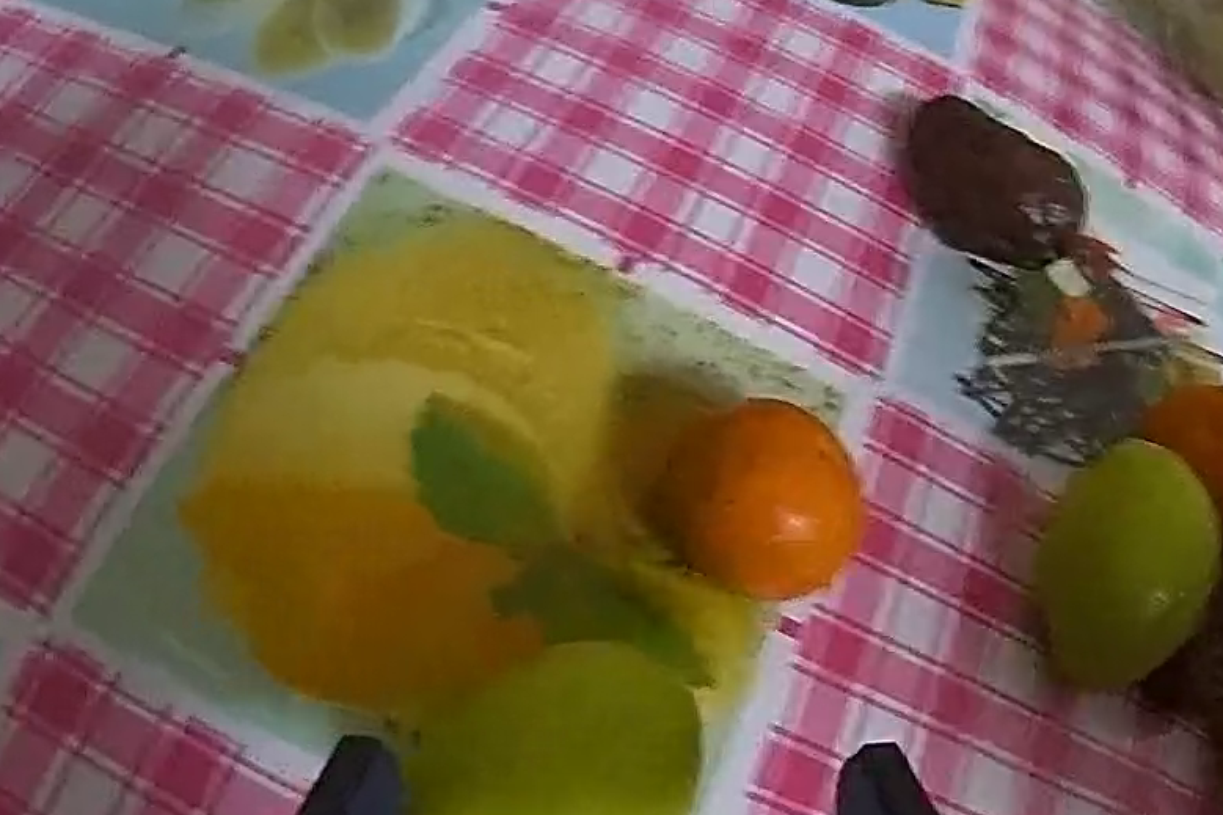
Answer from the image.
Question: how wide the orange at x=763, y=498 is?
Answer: My estimate is 3.4 cm.

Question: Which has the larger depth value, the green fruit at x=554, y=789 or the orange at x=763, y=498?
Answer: The orange, it's more distant.

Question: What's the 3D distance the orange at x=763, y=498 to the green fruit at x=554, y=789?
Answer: It comes to 6.0 cm.

